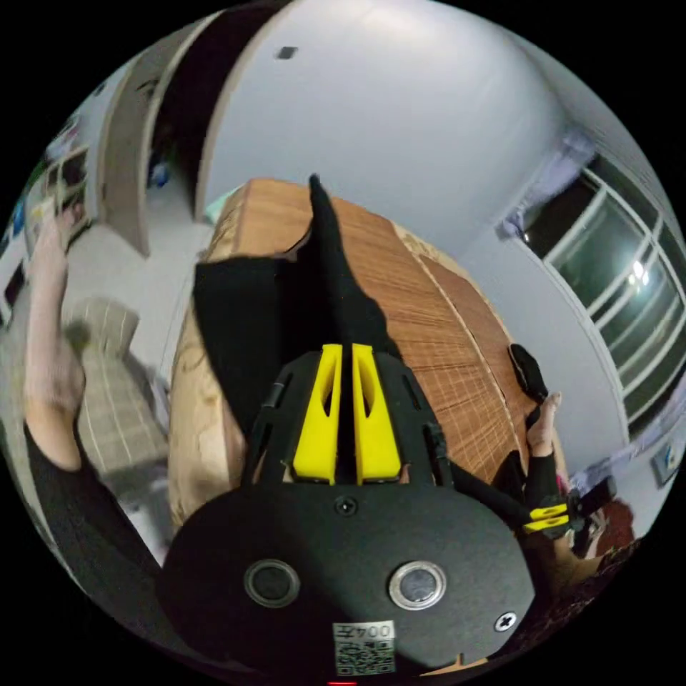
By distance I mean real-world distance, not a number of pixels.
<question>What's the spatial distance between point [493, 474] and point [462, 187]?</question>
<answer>236.6 cm</answer>
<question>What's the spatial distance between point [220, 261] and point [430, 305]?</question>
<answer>66.4 cm</answer>
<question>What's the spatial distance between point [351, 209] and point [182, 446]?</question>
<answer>109.2 cm</answer>
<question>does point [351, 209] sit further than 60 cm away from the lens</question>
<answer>Yes</answer>
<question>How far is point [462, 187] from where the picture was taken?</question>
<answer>143.9 cm</answer>
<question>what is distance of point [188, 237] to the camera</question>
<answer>119.8 cm</answer>
